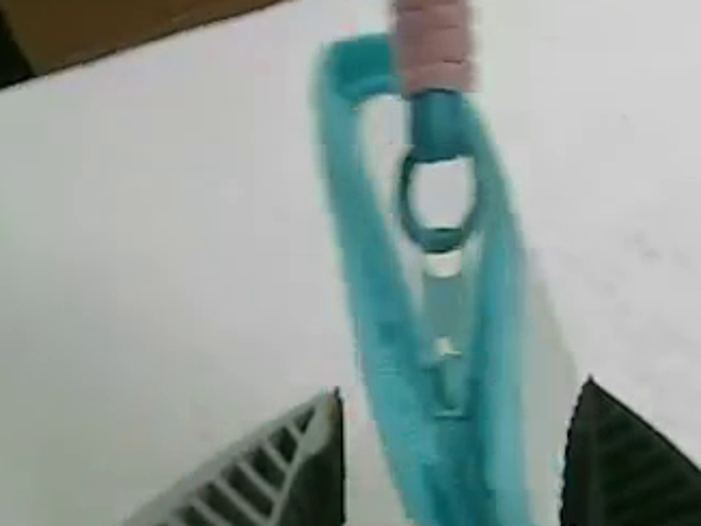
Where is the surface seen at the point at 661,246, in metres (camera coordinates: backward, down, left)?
(-0.429, -0.007, -0.139)

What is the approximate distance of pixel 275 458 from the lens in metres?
0.115

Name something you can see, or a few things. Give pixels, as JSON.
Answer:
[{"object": "zipper pull ring", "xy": [436, 201]}]

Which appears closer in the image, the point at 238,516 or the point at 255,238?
the point at 238,516

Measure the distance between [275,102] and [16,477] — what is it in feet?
0.757

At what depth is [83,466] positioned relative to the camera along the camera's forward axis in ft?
1.315

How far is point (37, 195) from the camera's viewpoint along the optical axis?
504mm

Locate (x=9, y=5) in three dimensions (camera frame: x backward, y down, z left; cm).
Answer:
(-125.6, -33.0, 43.5)

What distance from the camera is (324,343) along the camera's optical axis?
42.2 centimetres

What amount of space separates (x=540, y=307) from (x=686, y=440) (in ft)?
0.257

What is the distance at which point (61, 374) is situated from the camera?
432 mm

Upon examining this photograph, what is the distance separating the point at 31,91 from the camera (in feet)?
1.824

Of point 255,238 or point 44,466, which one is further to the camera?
point 255,238

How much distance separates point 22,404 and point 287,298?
0.394 ft

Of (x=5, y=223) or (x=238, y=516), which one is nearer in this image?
(x=238, y=516)

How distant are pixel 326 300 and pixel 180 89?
0.175 metres

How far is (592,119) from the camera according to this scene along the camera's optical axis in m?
0.485

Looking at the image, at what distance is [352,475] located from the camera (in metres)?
0.382
